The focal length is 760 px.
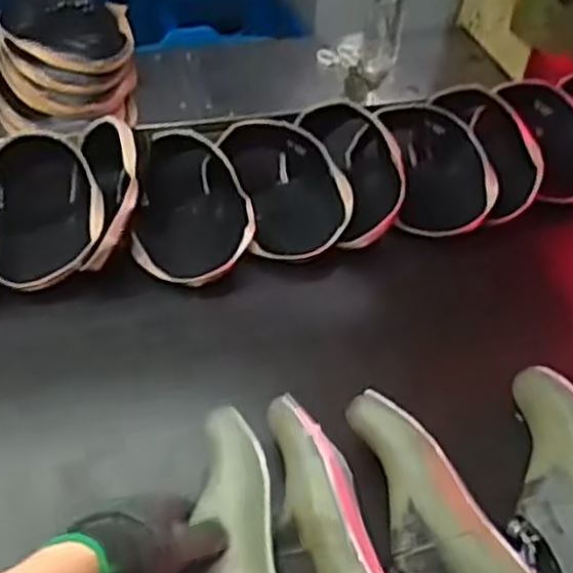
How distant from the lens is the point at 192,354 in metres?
0.845

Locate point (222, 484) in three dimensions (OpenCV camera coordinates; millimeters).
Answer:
(-54, 168, 642)

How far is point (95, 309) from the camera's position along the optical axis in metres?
0.877

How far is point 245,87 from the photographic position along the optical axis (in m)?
1.185

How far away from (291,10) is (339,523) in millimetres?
2345

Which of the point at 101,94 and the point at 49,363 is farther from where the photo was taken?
the point at 101,94

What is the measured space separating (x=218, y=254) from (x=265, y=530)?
382 millimetres

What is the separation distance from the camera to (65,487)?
2.345ft

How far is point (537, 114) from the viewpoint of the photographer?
3.792 feet

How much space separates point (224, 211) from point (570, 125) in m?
0.537

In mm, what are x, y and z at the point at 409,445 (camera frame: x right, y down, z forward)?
(111, 143, 684)

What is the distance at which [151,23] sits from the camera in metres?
2.620

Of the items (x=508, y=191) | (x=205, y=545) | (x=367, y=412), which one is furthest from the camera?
(x=508, y=191)

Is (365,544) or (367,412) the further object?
(367,412)

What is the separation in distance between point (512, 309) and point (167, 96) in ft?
1.955

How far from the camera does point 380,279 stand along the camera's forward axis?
0.894 m

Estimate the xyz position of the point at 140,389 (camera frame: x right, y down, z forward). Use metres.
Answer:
(-0.156, 0.110, 0.813)

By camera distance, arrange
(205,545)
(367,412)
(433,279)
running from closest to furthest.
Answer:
(205,545) < (367,412) < (433,279)

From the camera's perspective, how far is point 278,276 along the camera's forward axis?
0.911 m

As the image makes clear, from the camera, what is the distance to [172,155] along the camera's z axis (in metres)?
1.034

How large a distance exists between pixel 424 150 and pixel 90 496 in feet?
2.210

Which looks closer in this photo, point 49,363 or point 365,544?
point 365,544

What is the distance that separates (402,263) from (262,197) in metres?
0.219
